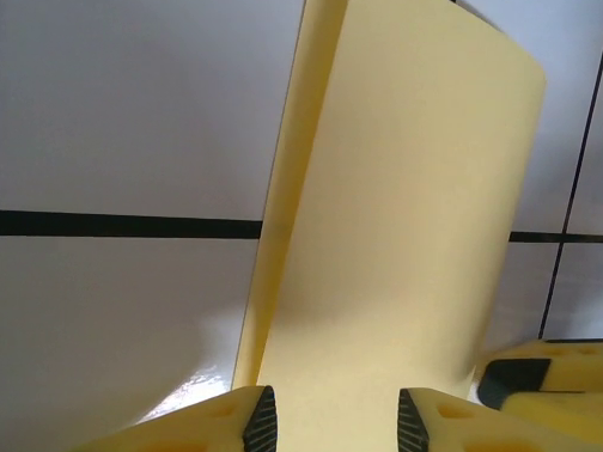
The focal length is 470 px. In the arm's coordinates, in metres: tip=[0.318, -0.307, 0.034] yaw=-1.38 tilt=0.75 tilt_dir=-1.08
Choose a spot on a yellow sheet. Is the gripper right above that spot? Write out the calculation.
Yellow sheet: at (382, 301)
Where the gripper would land: (269, 362)
Gap right in the picture: about 0.037 m
Gap up in the picture: about 0.006 m
Picture right, in the arm's axes = (cos(yaw), sin(yaw)) = (cos(-1.38), sin(-1.38)) = (0.190, -0.982)
Picture up, in the arm's axes = (-sin(yaw), cos(yaw)) = (0.982, 0.190)
Move = gap right * picture right + gap up * picture up = 0.037 * (0.190, -0.982) + 0.006 * (0.982, 0.190) = (0.013, -0.035) m
Goal = tip + move = (0.318, -0.307) + (0.013, -0.035) = (0.331, -0.342) m
Length of the move = sqrt(0.013^2 + (-0.035)^2) = 0.037 m
Lined up (within 0.02 m)? 0.037 >= 0.02, so no
